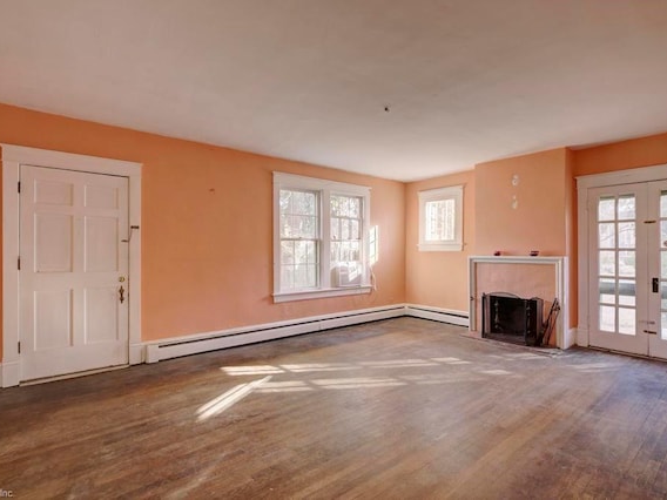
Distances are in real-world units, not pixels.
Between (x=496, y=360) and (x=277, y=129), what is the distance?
11.9 feet

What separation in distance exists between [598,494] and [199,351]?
4115 mm

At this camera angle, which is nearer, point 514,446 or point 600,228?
point 514,446

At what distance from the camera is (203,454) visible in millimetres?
2389

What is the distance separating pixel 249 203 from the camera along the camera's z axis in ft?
17.1

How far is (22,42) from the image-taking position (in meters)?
2.52

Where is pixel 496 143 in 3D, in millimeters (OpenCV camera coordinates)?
(2042, -1330, 4620)

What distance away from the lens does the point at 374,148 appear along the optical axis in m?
4.89

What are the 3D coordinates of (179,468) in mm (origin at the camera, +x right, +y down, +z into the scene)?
(-902, 1286, 2238)

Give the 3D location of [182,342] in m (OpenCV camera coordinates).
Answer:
(-1.81, 1.11, 4.58)

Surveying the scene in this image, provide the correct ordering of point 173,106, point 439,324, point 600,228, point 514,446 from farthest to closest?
point 439,324 > point 600,228 > point 173,106 > point 514,446

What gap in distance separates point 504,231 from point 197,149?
14.3ft

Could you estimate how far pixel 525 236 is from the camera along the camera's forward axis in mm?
5155

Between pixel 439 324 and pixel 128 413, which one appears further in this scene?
pixel 439 324

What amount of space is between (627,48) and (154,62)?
10.8ft

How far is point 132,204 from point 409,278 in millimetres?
4819

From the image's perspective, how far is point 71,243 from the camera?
12.9 feet

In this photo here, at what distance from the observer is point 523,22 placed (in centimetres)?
220

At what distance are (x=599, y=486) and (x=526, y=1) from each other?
2681mm

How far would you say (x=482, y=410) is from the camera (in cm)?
297

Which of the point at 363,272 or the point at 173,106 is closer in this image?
the point at 173,106

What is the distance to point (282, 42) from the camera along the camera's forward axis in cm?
247

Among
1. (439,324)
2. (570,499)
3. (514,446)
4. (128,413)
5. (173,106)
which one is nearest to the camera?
(570,499)
